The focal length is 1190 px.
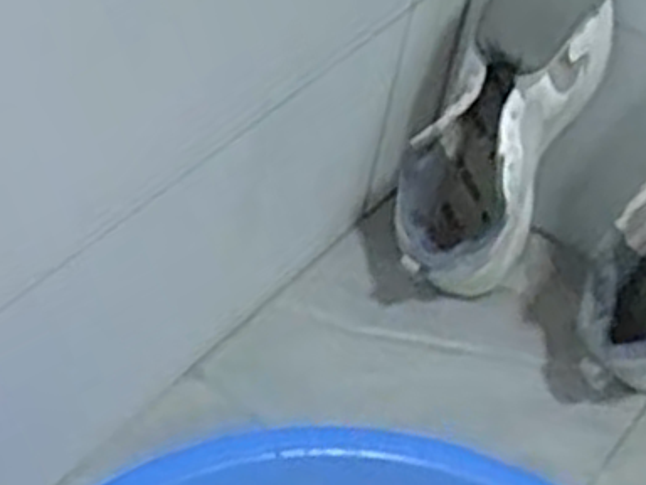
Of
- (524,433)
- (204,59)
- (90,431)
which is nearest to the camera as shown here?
(204,59)

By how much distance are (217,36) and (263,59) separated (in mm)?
45

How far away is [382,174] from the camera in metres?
1.035

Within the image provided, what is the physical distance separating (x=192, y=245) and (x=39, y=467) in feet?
0.620

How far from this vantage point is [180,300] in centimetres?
85.0

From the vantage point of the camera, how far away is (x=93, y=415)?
33.15 inches

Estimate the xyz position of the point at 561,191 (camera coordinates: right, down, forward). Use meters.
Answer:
(0.210, -0.046, 1.073)

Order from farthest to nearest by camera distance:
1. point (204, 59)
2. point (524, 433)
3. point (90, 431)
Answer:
1. point (524, 433)
2. point (90, 431)
3. point (204, 59)

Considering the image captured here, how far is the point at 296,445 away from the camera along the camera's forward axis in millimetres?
688

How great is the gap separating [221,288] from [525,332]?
298 millimetres

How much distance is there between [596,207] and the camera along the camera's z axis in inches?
42.61

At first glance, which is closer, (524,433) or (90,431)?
(90,431)

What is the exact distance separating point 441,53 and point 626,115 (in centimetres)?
16.1

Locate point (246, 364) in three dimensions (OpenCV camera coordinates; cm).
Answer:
(-6.3, 10.0, 97.9)

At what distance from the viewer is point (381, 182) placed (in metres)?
1.038

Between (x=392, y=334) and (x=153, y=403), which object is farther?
(x=392, y=334)

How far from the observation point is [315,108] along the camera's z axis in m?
0.868

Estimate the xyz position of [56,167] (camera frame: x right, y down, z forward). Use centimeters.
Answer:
(-20.6, -5.8, 90.3)

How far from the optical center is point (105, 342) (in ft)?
2.625

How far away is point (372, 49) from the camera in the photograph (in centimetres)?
90.5

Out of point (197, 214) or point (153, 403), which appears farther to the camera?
point (153, 403)

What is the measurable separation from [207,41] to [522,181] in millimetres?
332

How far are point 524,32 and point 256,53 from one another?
0.254m
